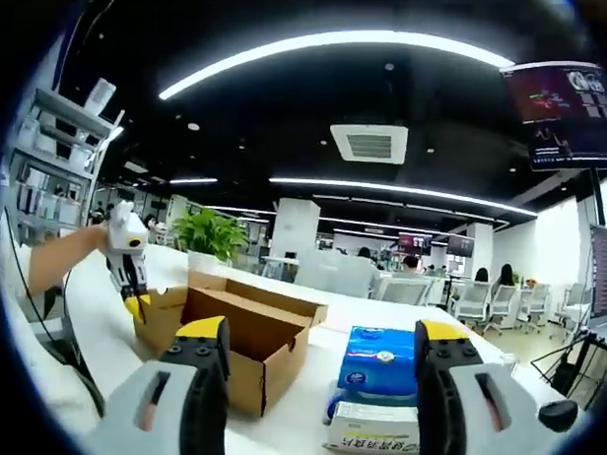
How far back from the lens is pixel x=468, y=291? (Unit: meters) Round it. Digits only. 2.0
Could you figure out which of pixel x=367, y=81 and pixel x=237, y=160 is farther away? pixel x=237, y=160
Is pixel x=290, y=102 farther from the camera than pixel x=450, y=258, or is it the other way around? pixel x=450, y=258
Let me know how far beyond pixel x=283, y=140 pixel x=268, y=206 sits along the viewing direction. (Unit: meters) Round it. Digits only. 1.9
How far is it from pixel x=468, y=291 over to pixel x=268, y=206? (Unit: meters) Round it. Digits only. 4.5
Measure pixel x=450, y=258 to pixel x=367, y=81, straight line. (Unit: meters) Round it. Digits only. 3.2
